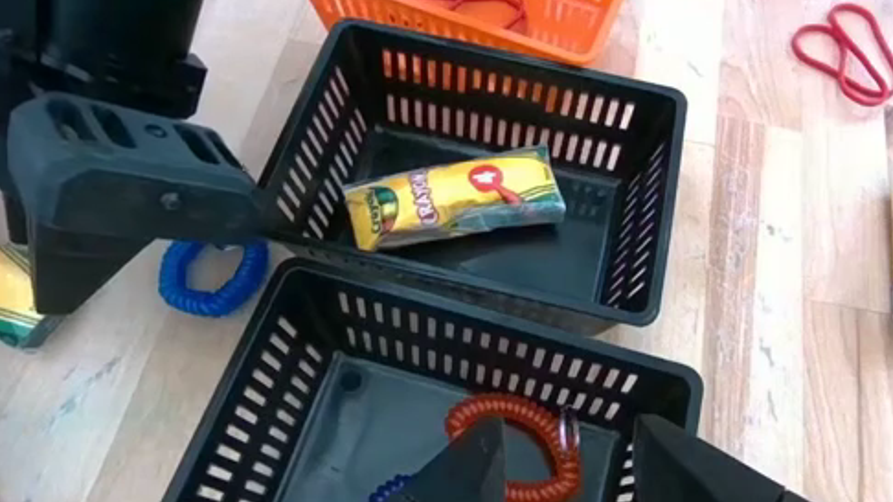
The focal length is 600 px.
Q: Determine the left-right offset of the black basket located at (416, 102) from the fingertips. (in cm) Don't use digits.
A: Six centimetres to the left.
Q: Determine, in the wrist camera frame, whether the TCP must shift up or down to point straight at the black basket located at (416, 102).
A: Up.
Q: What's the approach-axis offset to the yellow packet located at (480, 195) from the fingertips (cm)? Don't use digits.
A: Seventeen centimetres.
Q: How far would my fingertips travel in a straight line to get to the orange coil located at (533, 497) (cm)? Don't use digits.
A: Thirteen centimetres.
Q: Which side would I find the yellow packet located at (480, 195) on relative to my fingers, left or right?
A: Left.
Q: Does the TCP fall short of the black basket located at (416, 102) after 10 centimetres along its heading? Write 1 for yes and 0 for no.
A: 1
